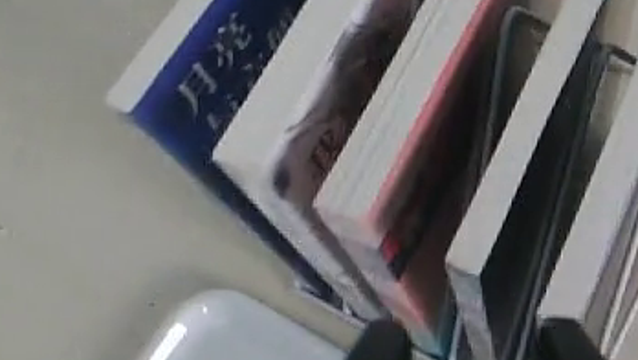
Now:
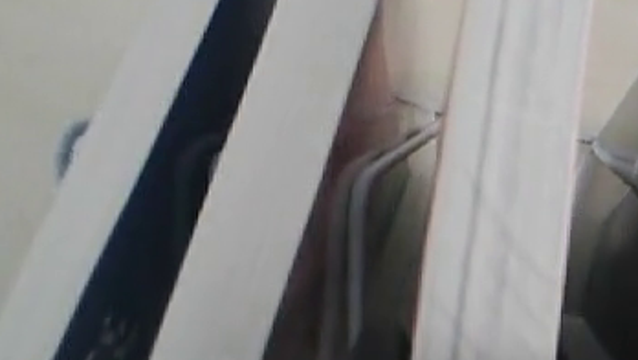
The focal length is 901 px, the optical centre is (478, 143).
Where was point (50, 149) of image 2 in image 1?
hidden
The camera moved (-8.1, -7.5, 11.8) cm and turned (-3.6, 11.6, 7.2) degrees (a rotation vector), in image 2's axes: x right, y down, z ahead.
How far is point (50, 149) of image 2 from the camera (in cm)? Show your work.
In image 1: hidden, so can't triangulate
Estimated depth ≈ 37.0 cm
